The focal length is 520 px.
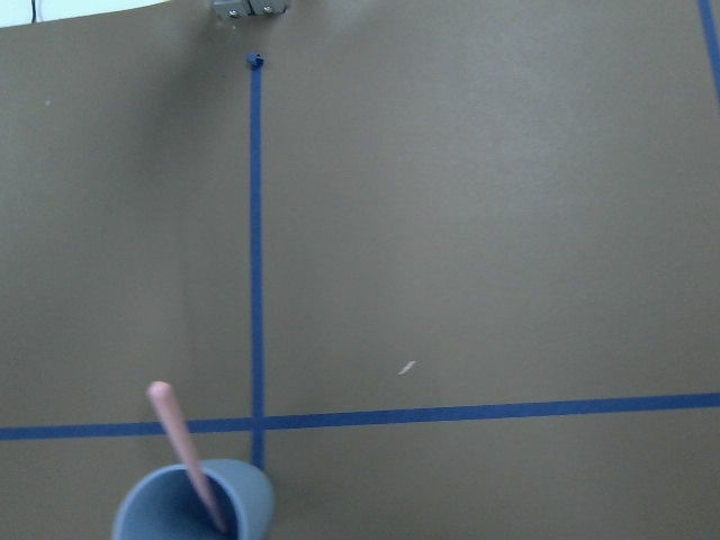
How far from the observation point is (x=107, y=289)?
17.64 inches

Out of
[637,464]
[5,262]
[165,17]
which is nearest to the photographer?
[637,464]

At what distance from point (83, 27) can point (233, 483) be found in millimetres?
468

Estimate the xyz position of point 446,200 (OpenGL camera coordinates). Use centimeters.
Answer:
(7.1, 5.6, -43.4)

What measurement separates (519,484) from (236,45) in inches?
17.70

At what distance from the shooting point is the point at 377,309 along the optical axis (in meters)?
0.418

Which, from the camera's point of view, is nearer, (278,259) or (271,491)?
(271,491)

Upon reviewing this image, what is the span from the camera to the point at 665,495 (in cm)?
36.6

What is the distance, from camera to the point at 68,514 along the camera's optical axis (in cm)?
40.7

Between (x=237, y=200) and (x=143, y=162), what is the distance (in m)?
0.100

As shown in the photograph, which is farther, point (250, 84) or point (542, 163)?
point (250, 84)

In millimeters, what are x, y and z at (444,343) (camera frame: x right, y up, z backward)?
(65, -59, -406)

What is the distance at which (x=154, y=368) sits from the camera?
1.401ft

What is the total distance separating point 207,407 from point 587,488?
292 millimetres

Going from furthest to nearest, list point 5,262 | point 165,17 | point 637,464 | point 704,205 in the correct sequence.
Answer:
1. point 165,17
2. point 5,262
3. point 704,205
4. point 637,464

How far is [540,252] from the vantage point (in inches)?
16.34

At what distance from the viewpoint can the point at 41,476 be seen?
0.417 m

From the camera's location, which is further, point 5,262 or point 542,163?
point 5,262

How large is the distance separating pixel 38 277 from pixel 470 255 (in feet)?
1.232

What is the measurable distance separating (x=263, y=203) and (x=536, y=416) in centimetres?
27.9

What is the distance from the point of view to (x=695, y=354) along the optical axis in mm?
384

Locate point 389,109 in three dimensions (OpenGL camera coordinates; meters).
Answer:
(0.025, 0.140, -0.459)

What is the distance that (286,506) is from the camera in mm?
392
